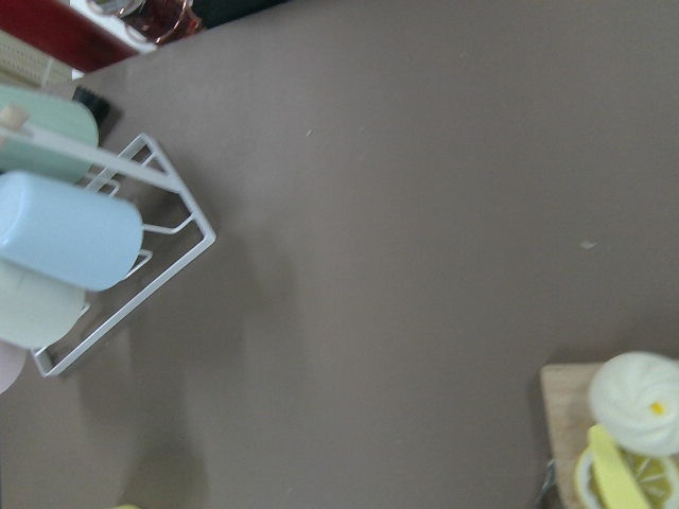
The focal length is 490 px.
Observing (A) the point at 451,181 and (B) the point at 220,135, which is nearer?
(A) the point at 451,181

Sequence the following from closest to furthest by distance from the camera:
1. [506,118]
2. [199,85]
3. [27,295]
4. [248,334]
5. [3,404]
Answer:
1. [27,295]
2. [506,118]
3. [248,334]
4. [199,85]
5. [3,404]

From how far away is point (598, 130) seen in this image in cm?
34.3

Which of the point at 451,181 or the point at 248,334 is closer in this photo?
the point at 451,181

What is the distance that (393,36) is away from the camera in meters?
0.387

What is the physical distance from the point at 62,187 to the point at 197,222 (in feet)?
0.397

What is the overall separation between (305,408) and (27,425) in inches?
10.72

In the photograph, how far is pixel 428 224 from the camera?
0.369m

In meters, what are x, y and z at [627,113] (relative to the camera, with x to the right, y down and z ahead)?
(0.198, -0.099, 0.338)

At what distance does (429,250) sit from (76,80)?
400 millimetres

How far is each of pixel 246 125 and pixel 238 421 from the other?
0.801 feet

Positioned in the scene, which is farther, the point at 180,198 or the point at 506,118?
the point at 180,198

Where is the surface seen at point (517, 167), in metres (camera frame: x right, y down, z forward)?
(0.127, -0.065, 0.355)

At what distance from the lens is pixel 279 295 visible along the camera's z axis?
397 mm

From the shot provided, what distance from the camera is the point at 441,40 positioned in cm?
37.6

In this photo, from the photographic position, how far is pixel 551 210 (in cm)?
34.7

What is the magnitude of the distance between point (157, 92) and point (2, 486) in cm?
39.0

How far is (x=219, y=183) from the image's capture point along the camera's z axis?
1.372ft

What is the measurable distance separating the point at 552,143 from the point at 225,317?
284mm

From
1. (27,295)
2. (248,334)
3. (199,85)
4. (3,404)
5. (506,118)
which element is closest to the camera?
(27,295)

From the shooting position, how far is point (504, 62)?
0.362m

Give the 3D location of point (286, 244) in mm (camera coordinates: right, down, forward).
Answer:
(-43, -11, 398)

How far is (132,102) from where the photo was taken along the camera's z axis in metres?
0.449
